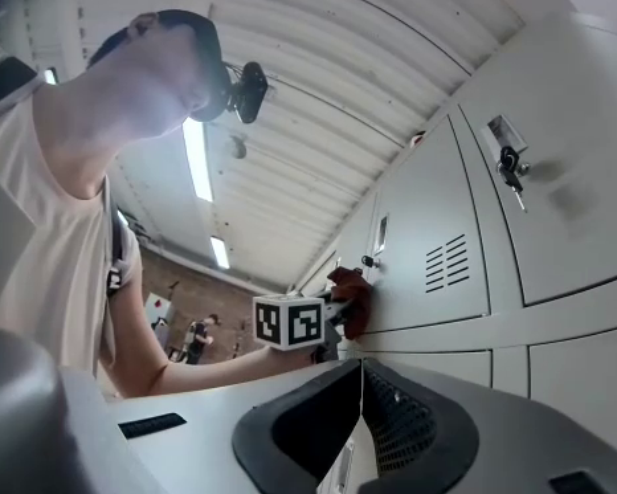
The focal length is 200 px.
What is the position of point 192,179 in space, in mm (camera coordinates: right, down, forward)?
(-1198, -687, 1967)

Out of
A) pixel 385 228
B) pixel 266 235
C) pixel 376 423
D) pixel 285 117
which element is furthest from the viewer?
pixel 266 235

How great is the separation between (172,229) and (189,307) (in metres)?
1.778

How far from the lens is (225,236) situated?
11.887 feet

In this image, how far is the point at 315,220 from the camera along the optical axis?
255.8 cm

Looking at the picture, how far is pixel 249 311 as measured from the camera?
5023mm

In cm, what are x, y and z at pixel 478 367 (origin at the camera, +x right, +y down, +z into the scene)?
(13.1, 9.7, 10.5)

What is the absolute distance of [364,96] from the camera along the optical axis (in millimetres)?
1185

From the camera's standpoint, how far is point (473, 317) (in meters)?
0.131

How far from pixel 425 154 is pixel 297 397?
45.1cm

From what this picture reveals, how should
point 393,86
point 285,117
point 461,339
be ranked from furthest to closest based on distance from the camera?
point 285,117 > point 393,86 > point 461,339

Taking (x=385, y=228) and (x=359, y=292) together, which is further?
(x=385, y=228)

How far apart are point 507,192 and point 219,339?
5283 mm

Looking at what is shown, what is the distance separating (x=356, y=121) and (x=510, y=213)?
1537 millimetres

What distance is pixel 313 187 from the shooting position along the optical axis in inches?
81.88

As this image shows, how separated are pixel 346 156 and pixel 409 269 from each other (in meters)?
1.622

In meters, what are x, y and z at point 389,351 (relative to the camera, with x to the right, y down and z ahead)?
(0.102, 0.138, 0.226)

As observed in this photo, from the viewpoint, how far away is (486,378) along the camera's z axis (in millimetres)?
95

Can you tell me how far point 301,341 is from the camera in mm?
251

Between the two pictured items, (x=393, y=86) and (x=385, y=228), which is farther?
(x=393, y=86)

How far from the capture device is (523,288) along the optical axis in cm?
9.5

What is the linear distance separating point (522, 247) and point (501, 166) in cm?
7.6

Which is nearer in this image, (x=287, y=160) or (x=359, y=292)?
(x=359, y=292)
